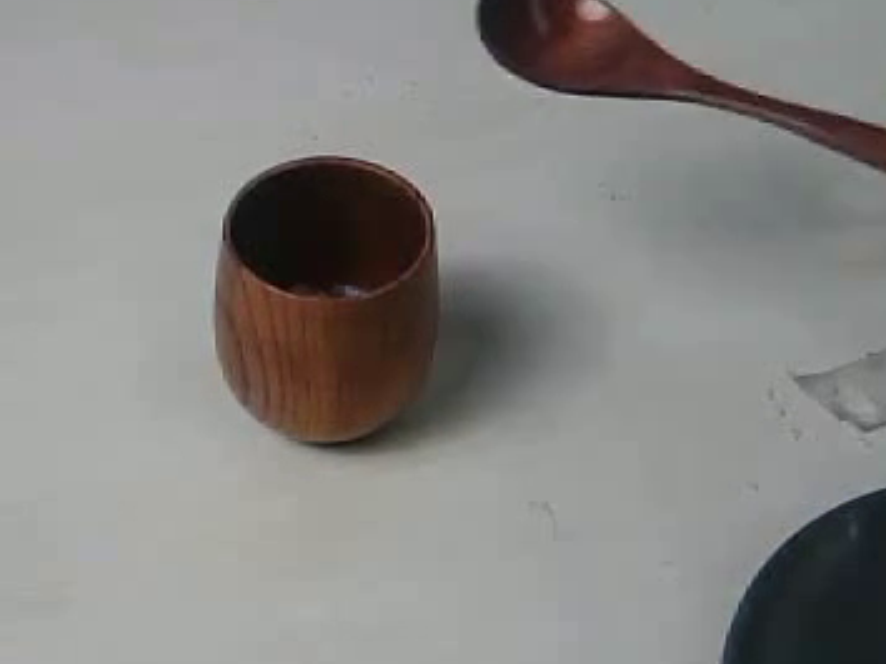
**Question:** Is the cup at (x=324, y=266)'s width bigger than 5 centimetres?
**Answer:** yep

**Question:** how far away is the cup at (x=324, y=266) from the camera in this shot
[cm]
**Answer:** 42.8 centimetres

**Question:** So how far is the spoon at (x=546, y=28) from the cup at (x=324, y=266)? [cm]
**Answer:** 10.9 centimetres

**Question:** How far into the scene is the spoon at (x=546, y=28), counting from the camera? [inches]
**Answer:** 16.5 inches

